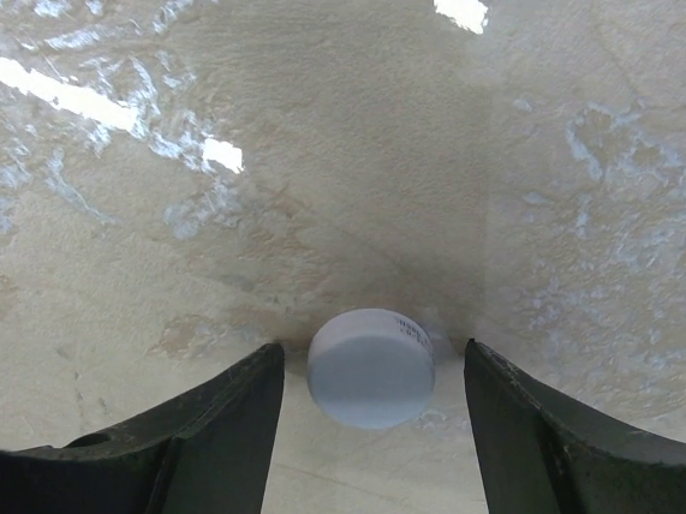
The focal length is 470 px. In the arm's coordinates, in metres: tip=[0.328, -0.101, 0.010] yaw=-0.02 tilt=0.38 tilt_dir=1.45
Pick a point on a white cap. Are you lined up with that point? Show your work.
White cap: pixel (370, 357)
Spot straight below the gripper: (371, 352)
Error right in the picture: about 0.000 m
Error up in the picture: about 0.006 m
Picture right, in the arm's axes = (cos(yaw), sin(yaw)) = (cos(-0.02), sin(-0.02)) = (1.000, -0.020)
Picture up, in the arm's axes = (-sin(yaw), cos(yaw)) = (0.020, 1.000)
Move = error right * picture right + error up * picture up = 0.000 * (1.000, -0.020) + 0.006 * (0.020, 1.000) = (0.000, 0.006) m
New position = tip + move = (0.328, -0.101) + (0.000, 0.006) = (0.328, -0.095) m
Length of the move = sqrt(0.000^2 + 0.006^2) = 0.006 m
Lined up (within 0.02 m)? 0.006 < 0.02, so yes
